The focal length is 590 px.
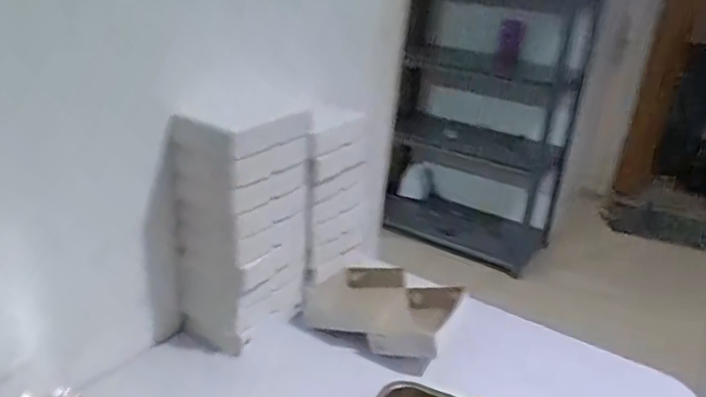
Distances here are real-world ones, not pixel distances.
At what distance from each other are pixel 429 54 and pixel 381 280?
3.436ft

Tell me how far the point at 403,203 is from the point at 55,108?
1954mm

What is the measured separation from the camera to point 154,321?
914 millimetres

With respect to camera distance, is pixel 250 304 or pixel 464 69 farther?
pixel 464 69

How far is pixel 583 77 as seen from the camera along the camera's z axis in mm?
1907

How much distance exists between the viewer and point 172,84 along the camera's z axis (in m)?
1.081

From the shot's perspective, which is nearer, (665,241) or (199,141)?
(199,141)

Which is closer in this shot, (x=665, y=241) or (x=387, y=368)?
(x=387, y=368)

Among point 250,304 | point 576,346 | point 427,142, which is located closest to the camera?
point 250,304

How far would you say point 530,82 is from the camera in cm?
206.5

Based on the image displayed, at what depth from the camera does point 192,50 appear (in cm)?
101.4

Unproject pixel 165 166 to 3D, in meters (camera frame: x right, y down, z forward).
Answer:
(-0.264, -0.045, 0.823)

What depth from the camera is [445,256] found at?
273.9 centimetres

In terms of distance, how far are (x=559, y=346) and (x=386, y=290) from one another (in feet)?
1.018

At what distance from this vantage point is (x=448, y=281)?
2.773 metres

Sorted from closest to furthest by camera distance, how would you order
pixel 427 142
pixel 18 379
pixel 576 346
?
pixel 18 379, pixel 576 346, pixel 427 142

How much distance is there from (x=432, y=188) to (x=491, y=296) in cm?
59.1

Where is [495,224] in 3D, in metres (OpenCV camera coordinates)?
(0.668, 0.124, 2.751)

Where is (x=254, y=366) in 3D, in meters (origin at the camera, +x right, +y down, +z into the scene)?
(-0.153, 0.260, 0.908)

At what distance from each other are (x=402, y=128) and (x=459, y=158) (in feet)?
0.855

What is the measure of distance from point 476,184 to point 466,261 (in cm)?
34.2

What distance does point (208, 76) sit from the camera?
105.4cm

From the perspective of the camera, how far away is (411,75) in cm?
222.1
